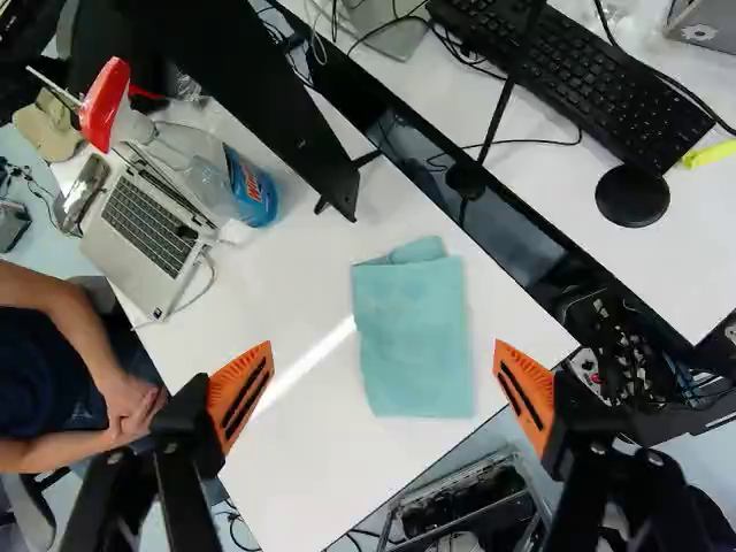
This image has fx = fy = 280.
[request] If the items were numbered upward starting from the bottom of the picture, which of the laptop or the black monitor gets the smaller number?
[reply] the laptop
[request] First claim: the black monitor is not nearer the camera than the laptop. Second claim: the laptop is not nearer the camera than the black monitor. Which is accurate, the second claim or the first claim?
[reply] the second claim
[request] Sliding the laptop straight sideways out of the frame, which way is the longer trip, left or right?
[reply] right
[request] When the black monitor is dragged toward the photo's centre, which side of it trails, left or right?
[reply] left
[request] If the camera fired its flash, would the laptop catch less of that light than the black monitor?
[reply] yes
